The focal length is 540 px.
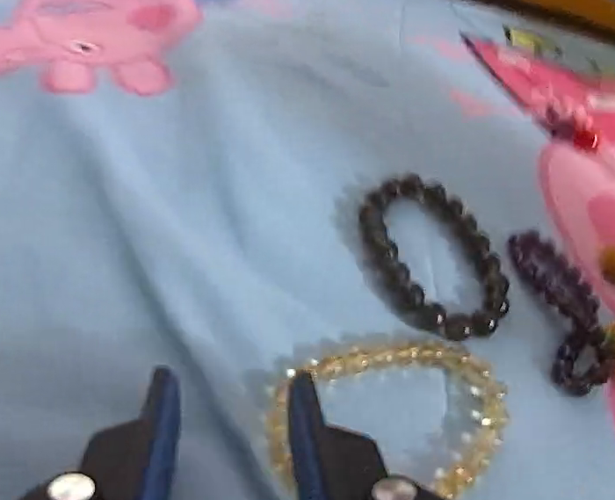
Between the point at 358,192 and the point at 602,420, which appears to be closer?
the point at 602,420

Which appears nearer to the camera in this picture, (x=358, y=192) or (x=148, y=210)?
(x=148, y=210)

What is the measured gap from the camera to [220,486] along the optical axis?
12.0cm

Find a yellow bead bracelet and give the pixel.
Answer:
(473, 388)

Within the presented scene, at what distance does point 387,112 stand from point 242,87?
0.070 meters

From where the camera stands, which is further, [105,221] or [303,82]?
[303,82]

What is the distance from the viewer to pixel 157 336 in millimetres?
146

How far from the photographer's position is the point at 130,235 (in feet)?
0.556

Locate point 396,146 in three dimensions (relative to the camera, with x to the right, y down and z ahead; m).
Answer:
(0.040, -0.046, 0.234)

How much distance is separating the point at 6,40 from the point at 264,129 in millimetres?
167

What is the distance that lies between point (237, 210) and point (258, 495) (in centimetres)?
10.0

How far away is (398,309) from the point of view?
0.169 m

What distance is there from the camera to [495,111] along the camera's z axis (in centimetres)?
28.2

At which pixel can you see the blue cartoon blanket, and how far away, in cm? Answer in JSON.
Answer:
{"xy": [10, 201], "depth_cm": 17.0}

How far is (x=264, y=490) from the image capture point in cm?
12.1

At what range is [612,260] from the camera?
20.3 centimetres

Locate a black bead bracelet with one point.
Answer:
(434, 270)

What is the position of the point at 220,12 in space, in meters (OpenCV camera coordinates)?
(-0.051, -0.149, 0.312)

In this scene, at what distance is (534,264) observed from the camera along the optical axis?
0.192m

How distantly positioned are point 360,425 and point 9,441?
9.2 cm
